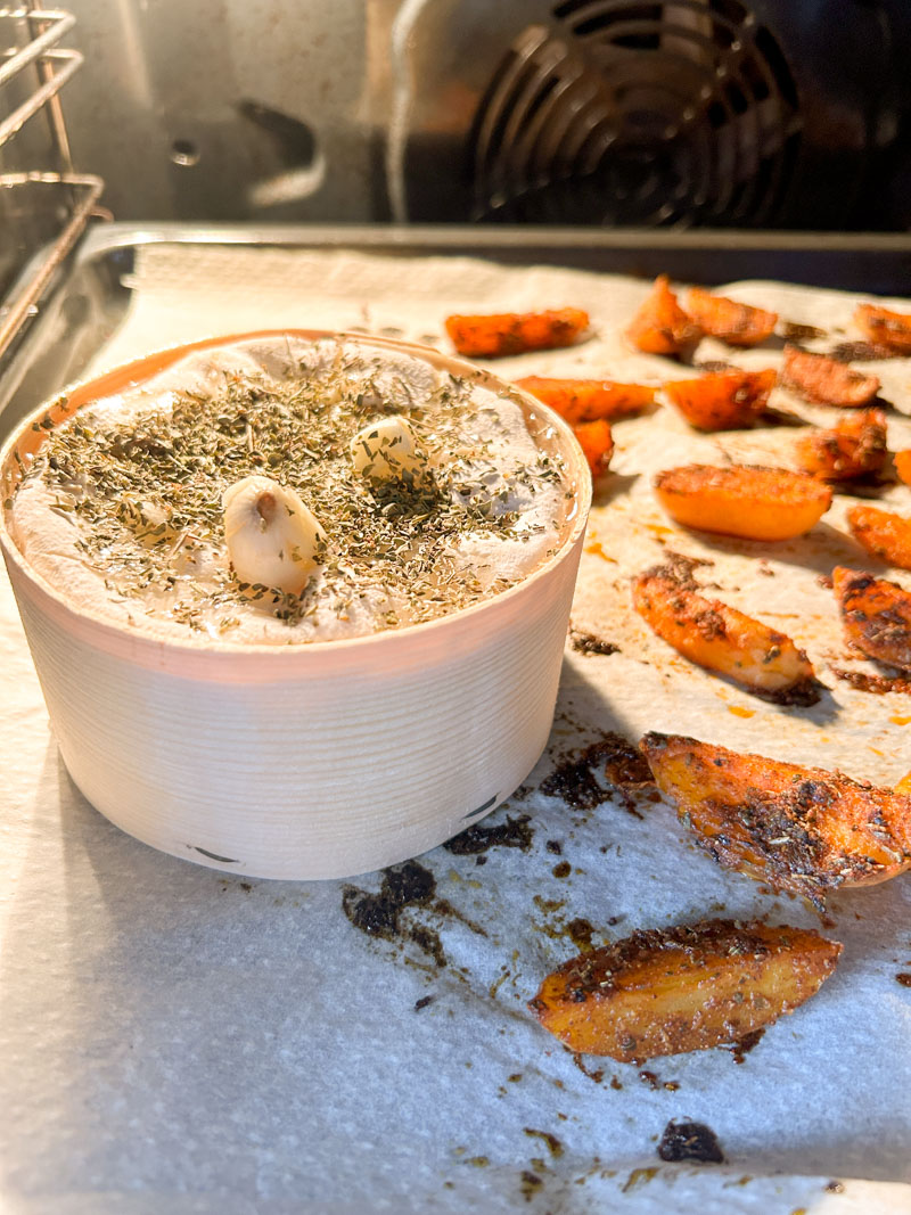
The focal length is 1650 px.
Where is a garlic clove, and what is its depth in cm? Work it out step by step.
Position in the image: (271, 535)
Endpoints: (240, 479), (302, 590)
Apparent span = √((302 − 240)² + (590 − 479)²) = 127 px
Physical span ≈ 2.5 cm
Depth = focal length × physical span / apparent span = 1650 × 2.5 / 127 = 32.5 cm
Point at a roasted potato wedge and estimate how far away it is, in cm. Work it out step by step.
Position in the image: (683, 988)
Endpoints: (538, 1015), (838, 954)
Apparent span = √((838 − 538)² + (1015 − 954)²) = 306 px
Physical span ≈ 6.0 cm
Depth = focal length × physical span / apparent span = 1650 × 6.0 / 306 = 32.4 cm
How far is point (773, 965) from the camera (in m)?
0.323
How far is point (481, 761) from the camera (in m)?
0.348
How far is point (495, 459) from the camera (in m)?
0.373
